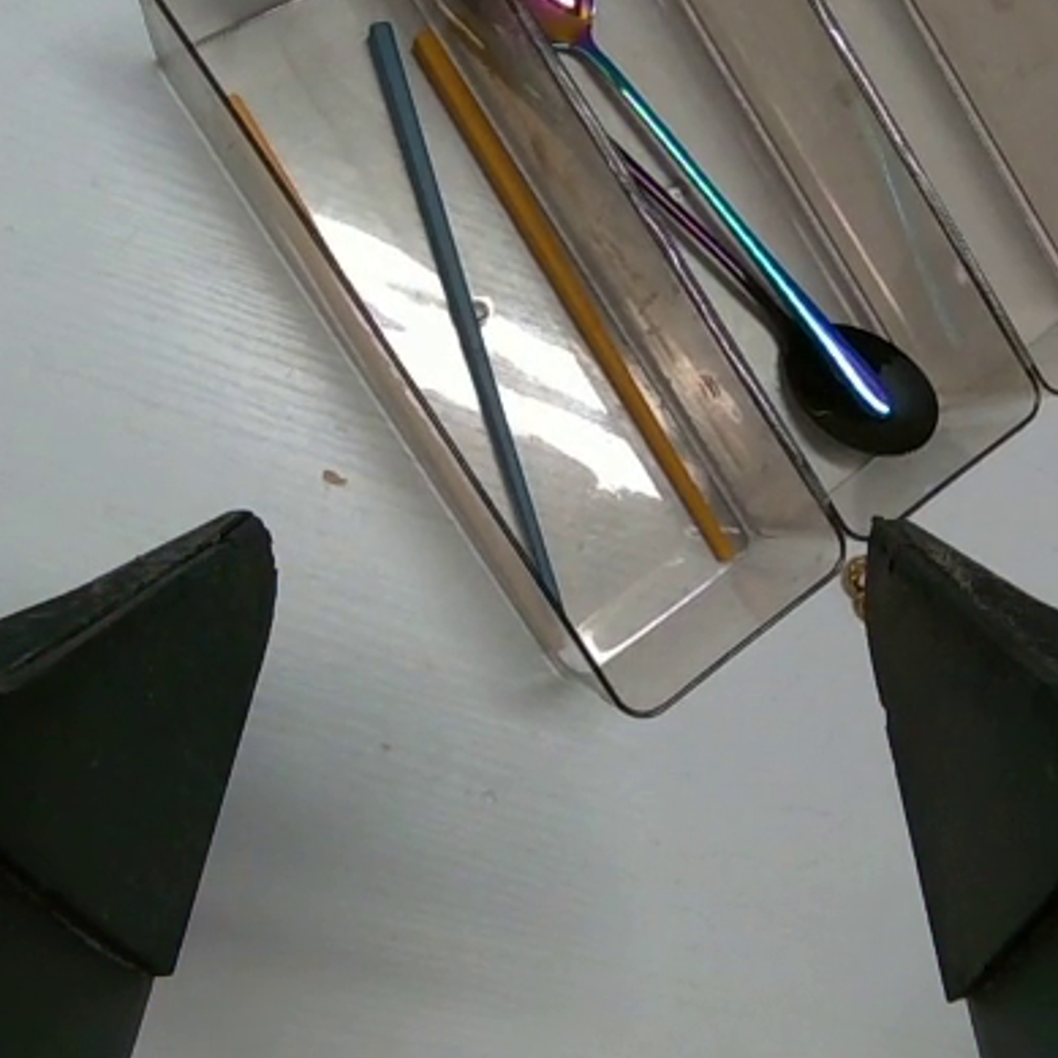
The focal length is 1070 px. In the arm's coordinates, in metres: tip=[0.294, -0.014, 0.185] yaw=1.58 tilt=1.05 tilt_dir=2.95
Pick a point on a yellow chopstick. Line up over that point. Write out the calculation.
Yellow chopstick: at (450, 85)
Where the gripper would land: (392, 550)
Error right in the image ≈ 0.012 m
Error up in the image ≈ 0.140 m
Image right, in the arm's axes = (cos(yaw), sin(yaw)) = (cos(1.58), sin(1.58)) = (-0.009, 1.000)
Image up, in the arm's axes = (-sin(yaw), cos(yaw)) = (-1.000, -0.009)
Move = error right * image right + error up * image up = 0.012 * (-0.009, 1.000) + 0.140 * (-1.000, -0.009) = (-0.140, 0.011) m
Goal = tip + move = (0.294, -0.014) + (-0.140, 0.011) = (0.154, -0.003) m
Length of the move = sqrt((-0.140)^2 + 0.011^2) = 0.140 m
Lined up before moving (within 0.02 m)? 0.140 >= 0.02, so no
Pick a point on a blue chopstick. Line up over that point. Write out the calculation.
Blue chopstick: at (384, 50)
Where the gripper would land: (392, 550)
Error right in the image ≈ -0.009 m
Error up in the image ≈ 0.149 m
Image right, in the arm's axes = (cos(yaw), sin(yaw)) = (cos(1.58), sin(1.58)) = (-0.009, 1.000)
Image up, in the arm's axes = (-sin(yaw), cos(yaw)) = (-1.000, -0.009)
Move = error right * image right + error up * image up = -0.009 * (-0.009, 1.000) + 0.149 * (-1.000, -0.009) = (-0.149, -0.010) m
Goal = tip + move = (0.294, -0.014) + (-0.149, -0.010) = (0.145, -0.024) m
Length of the move = sqrt((-0.149)^2 + (-0.010)^2) = 0.149 m
Lined up before moving (within 0.02 m)? 0.149 >= 0.02, so no
